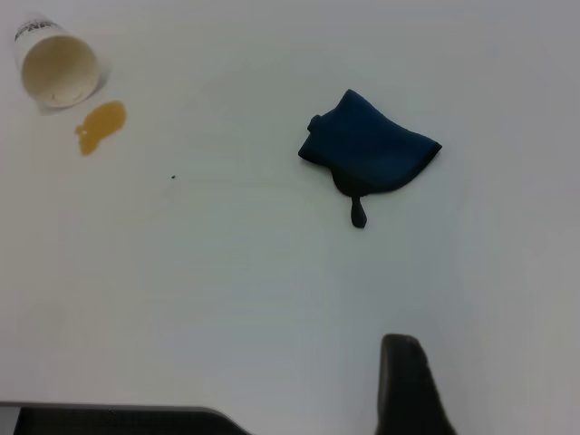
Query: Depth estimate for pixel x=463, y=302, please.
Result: 50.1 centimetres
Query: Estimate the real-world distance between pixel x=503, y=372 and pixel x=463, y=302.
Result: 6.7 centimetres
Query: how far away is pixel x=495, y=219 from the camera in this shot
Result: 54.4 centimetres
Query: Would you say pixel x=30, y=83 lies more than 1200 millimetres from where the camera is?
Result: no
